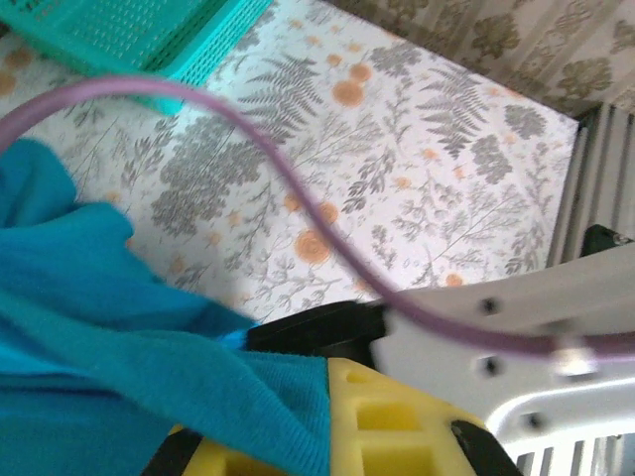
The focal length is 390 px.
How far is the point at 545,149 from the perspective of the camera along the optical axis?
1.688 ft

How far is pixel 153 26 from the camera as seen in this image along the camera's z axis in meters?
0.488

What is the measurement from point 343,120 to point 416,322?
0.396 meters

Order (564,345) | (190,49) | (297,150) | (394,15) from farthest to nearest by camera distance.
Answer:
1. (394,15)
2. (297,150)
3. (190,49)
4. (564,345)

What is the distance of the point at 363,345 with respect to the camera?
14.2 cm

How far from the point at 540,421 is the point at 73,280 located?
281 mm

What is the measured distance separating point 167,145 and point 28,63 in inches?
7.66

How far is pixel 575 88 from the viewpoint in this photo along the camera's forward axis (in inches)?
22.04

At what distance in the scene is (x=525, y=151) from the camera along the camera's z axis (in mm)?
509

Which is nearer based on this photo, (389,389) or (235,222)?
(389,389)

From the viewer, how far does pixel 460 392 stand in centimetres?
12.0

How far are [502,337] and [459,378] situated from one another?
0.019m

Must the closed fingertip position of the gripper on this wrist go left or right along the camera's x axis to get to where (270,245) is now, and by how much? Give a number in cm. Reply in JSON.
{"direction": "left", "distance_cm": 5.6}

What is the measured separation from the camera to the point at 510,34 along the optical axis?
0.535 metres

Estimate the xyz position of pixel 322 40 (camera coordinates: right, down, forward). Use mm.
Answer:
(3, -272, 527)

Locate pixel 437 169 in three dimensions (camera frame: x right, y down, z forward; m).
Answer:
(0.144, -0.086, 0.479)

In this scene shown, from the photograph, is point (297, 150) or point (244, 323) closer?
point (244, 323)

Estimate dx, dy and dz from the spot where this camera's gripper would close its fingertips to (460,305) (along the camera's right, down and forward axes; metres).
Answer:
(0.044, -0.013, 0.031)

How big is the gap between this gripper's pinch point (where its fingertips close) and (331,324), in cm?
5.8

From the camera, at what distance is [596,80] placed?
538 millimetres

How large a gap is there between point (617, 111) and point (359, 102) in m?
0.388

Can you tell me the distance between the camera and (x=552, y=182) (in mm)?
497

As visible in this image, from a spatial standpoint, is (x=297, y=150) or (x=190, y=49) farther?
(x=297, y=150)

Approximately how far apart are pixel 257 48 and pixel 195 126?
5.72 inches

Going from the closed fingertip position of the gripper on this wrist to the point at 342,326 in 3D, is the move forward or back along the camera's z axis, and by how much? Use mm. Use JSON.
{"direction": "forward", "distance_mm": 55}

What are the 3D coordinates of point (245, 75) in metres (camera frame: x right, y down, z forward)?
(-0.095, -0.206, 0.488)

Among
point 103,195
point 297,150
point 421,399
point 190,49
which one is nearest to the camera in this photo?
point 421,399
